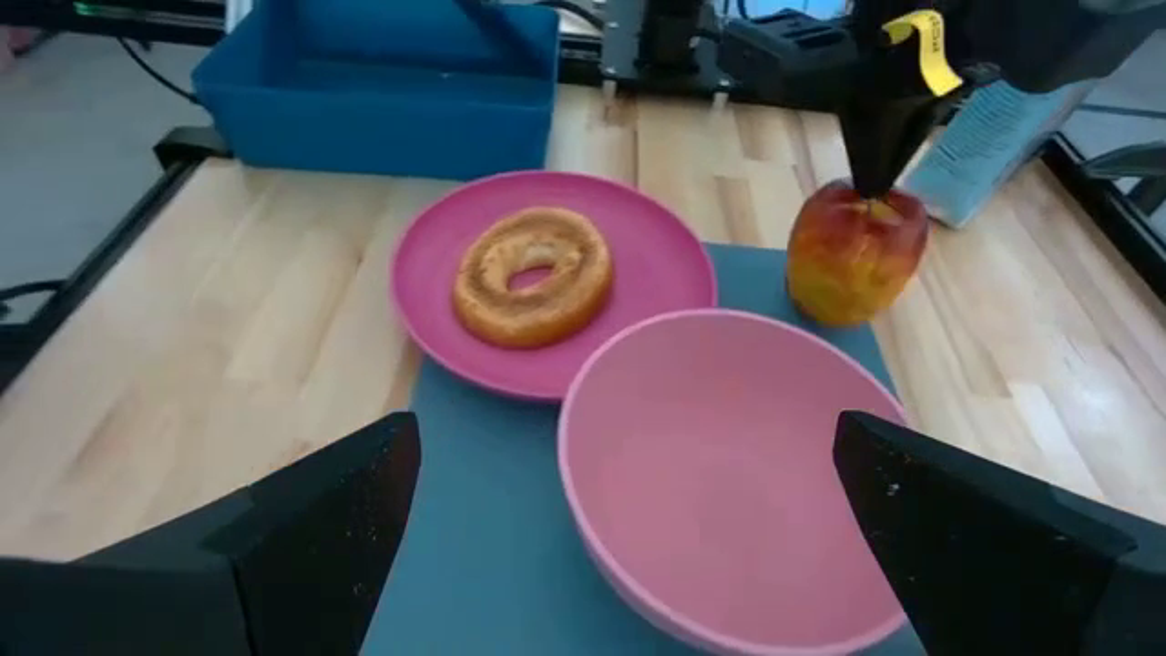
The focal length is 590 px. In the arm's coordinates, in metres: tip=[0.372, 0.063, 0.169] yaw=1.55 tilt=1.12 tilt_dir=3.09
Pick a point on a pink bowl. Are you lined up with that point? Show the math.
Pink bowl: at (731, 476)
Spot straight below the gripper: below the picture
Gap right in the picture: about 0.075 m
Gap up in the picture: about 0.085 m
Picture right, in the arm's axes = (cos(yaw), sin(yaw)) = (cos(1.55), sin(1.55)) = (0.021, 1.000)
Picture up, in the arm's axes = (-sin(yaw), cos(yaw)) = (-1.000, 0.021)
Move = gap right * picture right + gap up * picture up = 0.075 * (0.021, 1.000) + 0.085 * (-1.000, 0.021) = (-0.083, 0.077) m
Goal = tip + move = (0.372, 0.063) + (-0.083, 0.077) = (0.289, 0.140) m
Distance to move = sqrt((-0.083)^2 + 0.077^2) = 0.113 m
Lined up (within 0.02 m)? 0.113 >= 0.02, so no
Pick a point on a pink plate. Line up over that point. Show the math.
Pink plate: at (438, 237)
Spot straight below the gripper: below the picture
Gap right in the picture: about -0.089 m
Gap up in the picture: about 0.238 m
Picture right, in the arm's axes = (cos(yaw), sin(yaw)) = (cos(1.55), sin(1.55)) = (0.021, 1.000)
Picture up, in the arm's axes = (-sin(yaw), cos(yaw)) = (-1.000, 0.021)
Move = gap right * picture right + gap up * picture up = -0.089 * (0.021, 1.000) + 0.238 * (-1.000, 0.021) = (-0.240, -0.084) m
Goal = tip + move = (0.372, 0.063) + (-0.240, -0.084) = (0.132, -0.021) m
Distance to move = sqrt((-0.240)^2 + (-0.084)^2) = 0.254 m
Already lined up (within 0.02 m)? 0.254 >= 0.02, so no
